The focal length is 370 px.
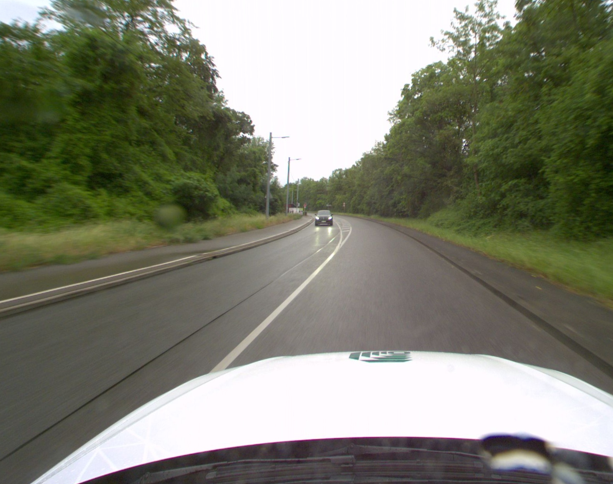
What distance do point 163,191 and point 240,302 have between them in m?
16.9

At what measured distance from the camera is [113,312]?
6.65 metres

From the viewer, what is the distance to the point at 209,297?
7.32m

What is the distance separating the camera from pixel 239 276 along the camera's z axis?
9.62 metres

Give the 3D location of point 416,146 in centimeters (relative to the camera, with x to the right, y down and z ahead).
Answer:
(1185, -994, 3762)

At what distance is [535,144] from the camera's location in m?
14.7

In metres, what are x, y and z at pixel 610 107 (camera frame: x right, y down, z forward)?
(9.04, -3.91, 9.44)

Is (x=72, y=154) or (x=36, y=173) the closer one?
(x=36, y=173)

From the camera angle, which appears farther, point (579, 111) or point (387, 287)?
point (579, 111)

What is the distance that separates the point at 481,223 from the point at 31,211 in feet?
67.2

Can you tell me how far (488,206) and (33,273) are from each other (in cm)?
2038

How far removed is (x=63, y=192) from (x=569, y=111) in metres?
20.2

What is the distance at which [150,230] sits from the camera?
669 inches

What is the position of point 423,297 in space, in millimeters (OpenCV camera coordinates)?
(2087, 969, 6392)

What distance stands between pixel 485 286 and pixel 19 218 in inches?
647

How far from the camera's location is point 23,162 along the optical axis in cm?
1703

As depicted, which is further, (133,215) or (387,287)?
(133,215)

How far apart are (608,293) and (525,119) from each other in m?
13.0

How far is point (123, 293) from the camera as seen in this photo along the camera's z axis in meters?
7.99

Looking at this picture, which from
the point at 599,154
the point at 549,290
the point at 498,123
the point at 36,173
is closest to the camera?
the point at 549,290

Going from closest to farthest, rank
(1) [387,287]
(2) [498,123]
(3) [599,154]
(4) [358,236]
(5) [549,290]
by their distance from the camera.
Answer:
(5) [549,290] < (1) [387,287] < (3) [599,154] < (2) [498,123] < (4) [358,236]

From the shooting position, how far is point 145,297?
7.56m

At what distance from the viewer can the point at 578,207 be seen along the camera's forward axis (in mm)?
11398
